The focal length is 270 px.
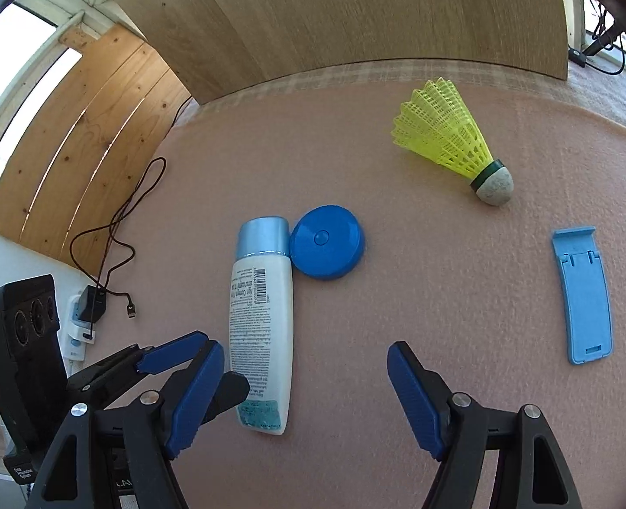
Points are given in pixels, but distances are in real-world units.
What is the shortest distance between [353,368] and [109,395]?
0.540ft

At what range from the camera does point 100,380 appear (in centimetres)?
11.8

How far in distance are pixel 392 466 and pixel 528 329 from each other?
0.358ft

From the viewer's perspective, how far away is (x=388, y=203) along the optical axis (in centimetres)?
17.5

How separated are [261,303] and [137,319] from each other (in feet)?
0.73

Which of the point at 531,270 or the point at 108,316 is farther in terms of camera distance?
the point at 108,316

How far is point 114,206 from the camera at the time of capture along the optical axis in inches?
15.18

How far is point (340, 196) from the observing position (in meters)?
0.20

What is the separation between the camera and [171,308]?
0.24 meters

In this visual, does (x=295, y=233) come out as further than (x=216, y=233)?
No

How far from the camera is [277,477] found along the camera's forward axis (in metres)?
0.14

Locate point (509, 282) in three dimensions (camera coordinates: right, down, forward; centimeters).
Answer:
(11.2, 1.3, 12.2)

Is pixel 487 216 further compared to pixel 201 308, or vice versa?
pixel 201 308

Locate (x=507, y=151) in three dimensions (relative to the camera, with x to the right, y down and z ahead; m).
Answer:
(0.139, -0.077, 0.144)

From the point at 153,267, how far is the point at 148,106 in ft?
1.15

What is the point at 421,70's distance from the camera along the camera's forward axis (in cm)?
20.7

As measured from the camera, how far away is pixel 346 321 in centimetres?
16.0

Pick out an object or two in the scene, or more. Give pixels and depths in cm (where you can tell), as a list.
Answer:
- wooden board [346, 20]
- plug adapter [93, 304]: 31.0 cm
- light blue cap [263, 237]: 17.6 cm
- round blue disc [327, 242]: 16.9 cm
- yellow shuttlecock [450, 137]: 12.8 cm
